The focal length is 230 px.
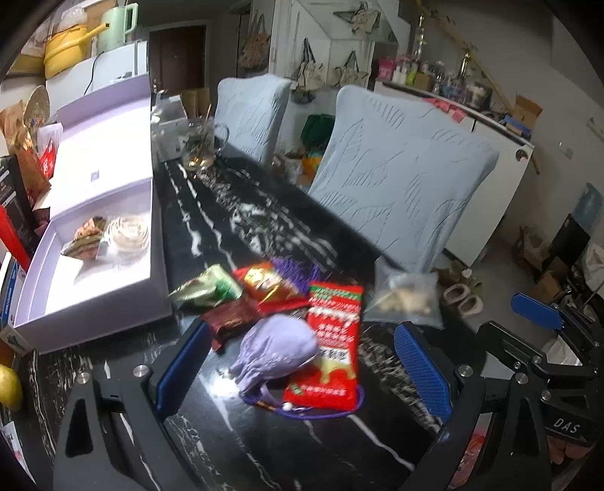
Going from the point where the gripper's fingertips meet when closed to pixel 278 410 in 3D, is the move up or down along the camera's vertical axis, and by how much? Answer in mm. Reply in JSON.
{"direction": "down", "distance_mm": 88}

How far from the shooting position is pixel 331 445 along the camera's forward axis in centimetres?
13.7

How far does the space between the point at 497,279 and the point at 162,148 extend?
6.935 feet

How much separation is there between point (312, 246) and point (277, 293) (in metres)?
0.11

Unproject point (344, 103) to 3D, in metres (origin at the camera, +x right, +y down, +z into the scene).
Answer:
(0.118, -0.407, 0.516)

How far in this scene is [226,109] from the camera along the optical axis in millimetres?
748

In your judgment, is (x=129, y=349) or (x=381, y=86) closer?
(x=129, y=349)

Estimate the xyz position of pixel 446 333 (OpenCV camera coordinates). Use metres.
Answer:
(0.168, 0.089, 0.217)

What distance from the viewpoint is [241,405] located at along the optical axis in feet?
0.51

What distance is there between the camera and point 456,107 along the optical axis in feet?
2.99

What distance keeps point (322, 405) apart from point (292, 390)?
0.03 metres

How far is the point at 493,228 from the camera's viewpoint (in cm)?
107.4

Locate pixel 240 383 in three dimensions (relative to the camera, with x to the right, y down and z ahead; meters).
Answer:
(-0.046, 0.097, 0.154)

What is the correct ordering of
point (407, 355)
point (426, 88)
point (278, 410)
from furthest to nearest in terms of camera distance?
point (426, 88) → point (278, 410) → point (407, 355)

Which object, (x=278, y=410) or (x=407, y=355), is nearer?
(x=407, y=355)

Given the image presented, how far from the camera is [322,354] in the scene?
0.19m

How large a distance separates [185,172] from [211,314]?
37.4 cm

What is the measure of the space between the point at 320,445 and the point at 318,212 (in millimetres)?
311

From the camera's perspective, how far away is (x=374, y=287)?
0.849ft

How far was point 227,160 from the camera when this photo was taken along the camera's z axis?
0.49 m

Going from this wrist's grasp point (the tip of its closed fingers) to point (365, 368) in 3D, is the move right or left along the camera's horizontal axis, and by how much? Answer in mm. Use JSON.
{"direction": "right", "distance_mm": 60}

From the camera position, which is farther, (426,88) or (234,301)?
(426,88)

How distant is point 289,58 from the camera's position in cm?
143.3

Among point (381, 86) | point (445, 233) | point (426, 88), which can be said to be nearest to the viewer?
point (445, 233)

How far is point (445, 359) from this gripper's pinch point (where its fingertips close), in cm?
8.2

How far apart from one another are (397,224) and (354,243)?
241mm

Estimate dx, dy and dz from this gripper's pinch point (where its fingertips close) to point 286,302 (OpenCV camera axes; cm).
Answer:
(-1.3, 0.8, 7.9)
